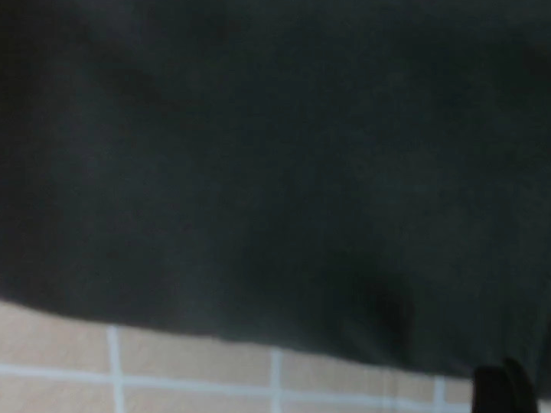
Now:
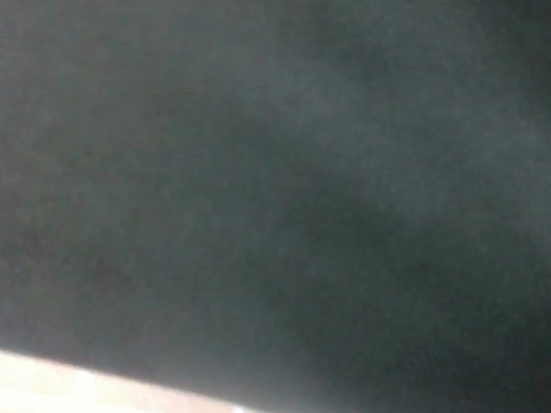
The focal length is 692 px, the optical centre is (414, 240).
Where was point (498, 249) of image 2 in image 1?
out of view
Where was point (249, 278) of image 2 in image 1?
out of view
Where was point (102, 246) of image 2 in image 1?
out of view
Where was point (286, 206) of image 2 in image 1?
out of view
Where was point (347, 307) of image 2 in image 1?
out of view
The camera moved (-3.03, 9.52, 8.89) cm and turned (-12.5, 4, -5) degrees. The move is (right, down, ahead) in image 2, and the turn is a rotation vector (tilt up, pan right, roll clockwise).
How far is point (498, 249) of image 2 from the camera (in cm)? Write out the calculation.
In image 1: out of view, so can't triangulate
Depth by eye: about 17.1 cm
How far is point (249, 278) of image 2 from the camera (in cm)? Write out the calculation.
In image 1: out of view, so can't triangulate
Depth by eye: about 17.9 cm
